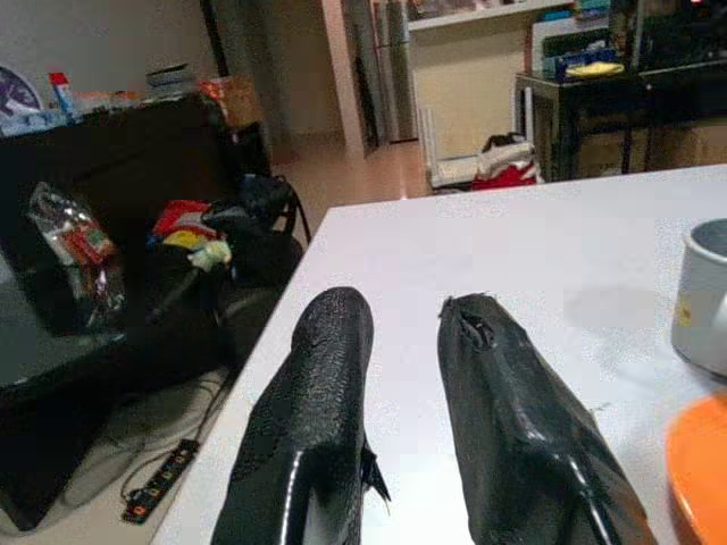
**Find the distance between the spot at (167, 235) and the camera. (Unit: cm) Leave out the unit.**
155

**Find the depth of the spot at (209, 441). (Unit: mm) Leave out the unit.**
328

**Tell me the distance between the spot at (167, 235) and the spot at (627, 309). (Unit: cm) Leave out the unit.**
147

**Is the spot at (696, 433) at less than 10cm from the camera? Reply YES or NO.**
NO

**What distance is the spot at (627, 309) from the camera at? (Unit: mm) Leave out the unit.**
386

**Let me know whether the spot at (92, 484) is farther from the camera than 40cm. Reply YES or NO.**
YES

